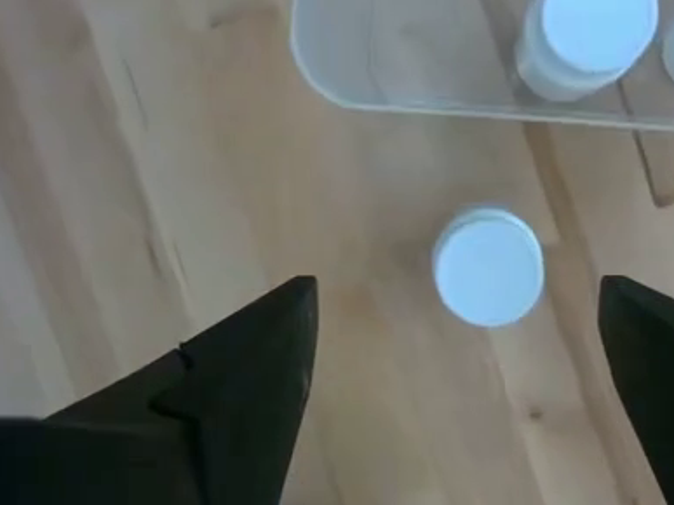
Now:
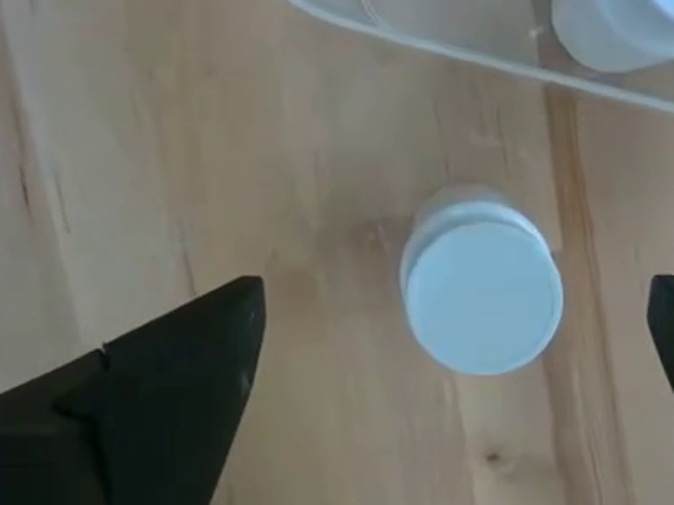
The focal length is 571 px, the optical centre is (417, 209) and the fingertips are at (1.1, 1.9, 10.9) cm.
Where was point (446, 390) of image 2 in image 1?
[489, 365]
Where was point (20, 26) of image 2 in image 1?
[138, 141]
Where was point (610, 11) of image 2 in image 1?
[543, 65]
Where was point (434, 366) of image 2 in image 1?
[476, 341]
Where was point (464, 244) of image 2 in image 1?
[468, 239]
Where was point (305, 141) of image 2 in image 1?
[352, 189]
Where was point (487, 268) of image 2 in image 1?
[489, 252]
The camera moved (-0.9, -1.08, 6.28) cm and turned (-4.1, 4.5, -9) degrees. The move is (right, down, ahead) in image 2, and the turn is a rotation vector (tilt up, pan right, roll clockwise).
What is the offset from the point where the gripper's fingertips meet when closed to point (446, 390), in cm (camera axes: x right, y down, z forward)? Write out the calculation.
In image 1: (489, 365)
Lens distortion: small
Corrected for the turn = (489, 365) rotated by (4.1, -4.5, 9) degrees = (422, 327)
Disparity in y = 327 − 390 = -63 px
Pixels from centre = 327 − 209 = 118 px
Depth = (focal length × move down − pixels from centre × move ahead) ÷ disparity = (571 × (-1.08) − 118 × 6.28) ÷ (-63) = (-616.68 − 741.04) ÷ (-63) = -1357.72 ÷ (-63) = 21.6 cm
Right of the camera = (x − centre x) × depth ÷ focal length = (446 − 417) × 21.6 ÷ 571 = 1.1 cm
Down from the camera = (y − centre y) × depth ÷ focal length = (390 − 209) × 21.6 ÷ 571 = 6.8 cm
From the fingertips = (right, down, depth) − fingertips = (1.1, 6.8, 21.6) − (1.1, 1.9, 10.9) = (0.0, 4.9, 10.7) cm
Is that point where the fingertips would close? no
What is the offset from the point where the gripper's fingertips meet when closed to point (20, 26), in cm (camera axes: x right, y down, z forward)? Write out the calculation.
In image 1: (138, 141)
Lens distortion: small
Corrected for the turn = (138, 141) rotated by (4.1, -4.5, 9) degrees = (94, 46)
Disparity in x = 94 − 20 = 74 px
Pixels from centre = 94 − 417 = -323 px
Depth = (focal length × move right − pixels from centre × move ahead) ÷ disparity = (571 × (-0.9) − (-323) × 6.28) ÷ 74 = (-513.9 − (-2028.44)) ÷ 74 = 1514.54 ÷ 74 = 20.5 cm
Right of the camera ≈ -14.5 cm
Down from the camera ≈ -6.7 cm
From the fingertips = (right, down, depth) − fingertips = (-14.5, -6.7, 20.5) − (1.1, 1.9, 10.9) = (-15.6, -8.6, 9.6) cm
Is that point where the fingertips would close? no
